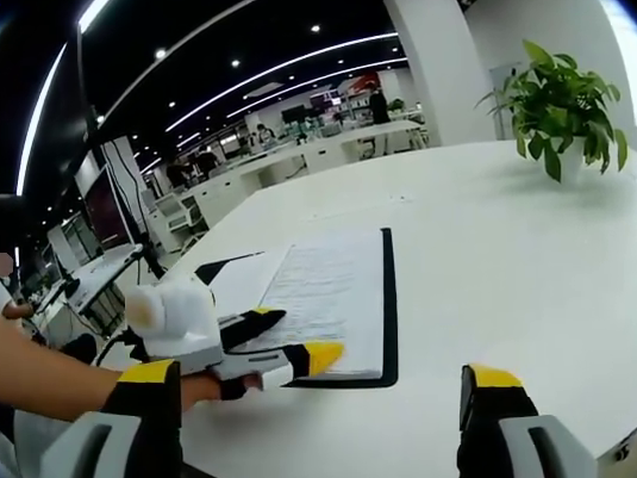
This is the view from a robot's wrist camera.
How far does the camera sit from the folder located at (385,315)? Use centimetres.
28.0 centimetres
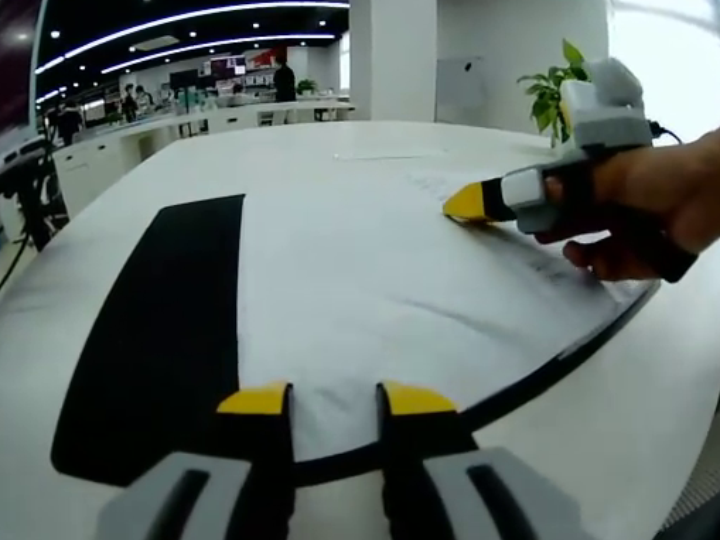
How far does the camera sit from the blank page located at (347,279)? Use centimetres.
19.2 centimetres
